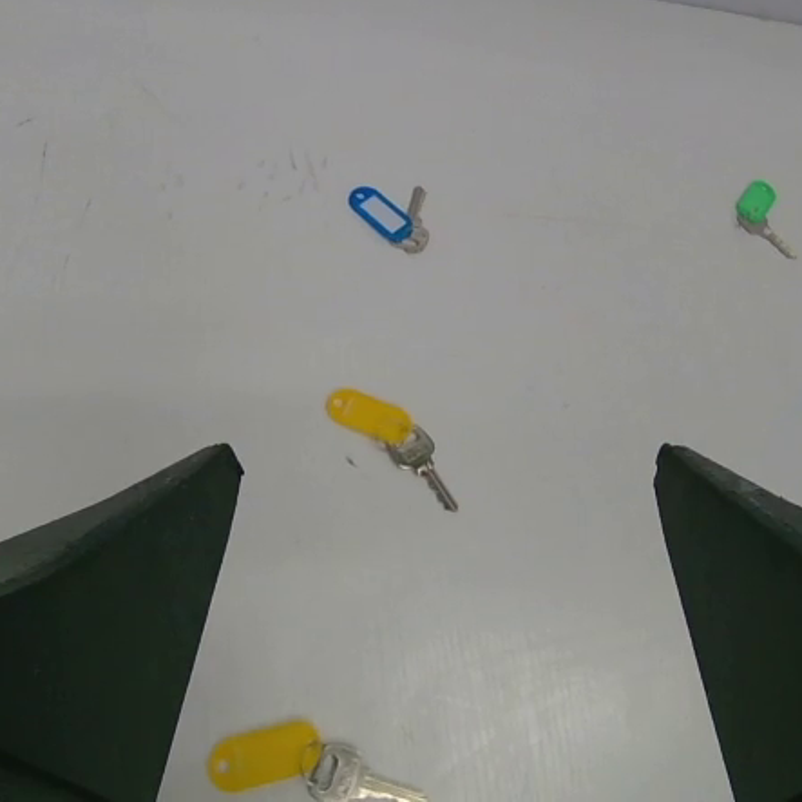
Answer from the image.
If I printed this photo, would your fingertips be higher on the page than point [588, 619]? Yes.
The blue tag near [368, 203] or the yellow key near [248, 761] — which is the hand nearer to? The answer is the yellow key.
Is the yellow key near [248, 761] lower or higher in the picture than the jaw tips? The yellow key near [248, 761] is lower in the picture.
